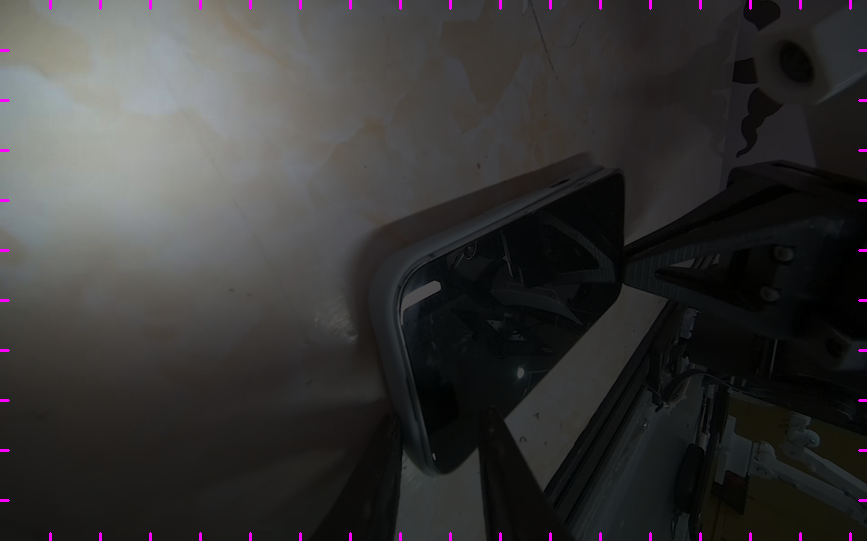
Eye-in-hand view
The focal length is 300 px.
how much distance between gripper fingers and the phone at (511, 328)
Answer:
41 millimetres
